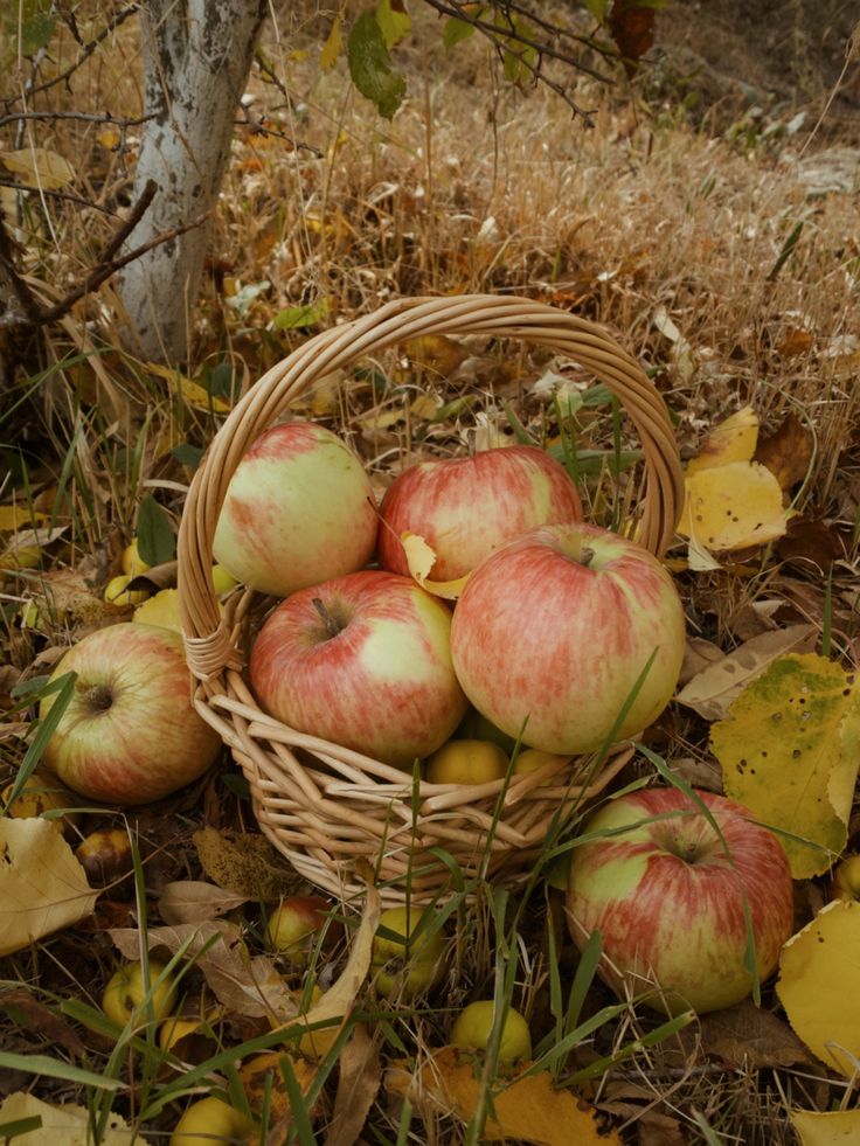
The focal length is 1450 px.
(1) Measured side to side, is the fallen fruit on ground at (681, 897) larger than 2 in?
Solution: Yes
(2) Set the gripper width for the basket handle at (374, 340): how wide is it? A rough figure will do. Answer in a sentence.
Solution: The width across the basket handle at (374, 340) works out to 7 in.
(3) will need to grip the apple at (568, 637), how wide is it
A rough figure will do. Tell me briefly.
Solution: For the apple at (568, 637), the width is 3 in.
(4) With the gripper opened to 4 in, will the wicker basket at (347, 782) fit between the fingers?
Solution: No
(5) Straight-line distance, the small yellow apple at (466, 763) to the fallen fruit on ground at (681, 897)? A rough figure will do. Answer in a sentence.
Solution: In the real scene, the small yellow apple at (466, 763) and the fallen fruit on ground at (681, 897) are separated by 4 in, point to point.
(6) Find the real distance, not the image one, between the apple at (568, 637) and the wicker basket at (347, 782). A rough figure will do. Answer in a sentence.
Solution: The vector from the apple at (568, 637) to the wicker basket at (347, 782) has a length of 4 in.
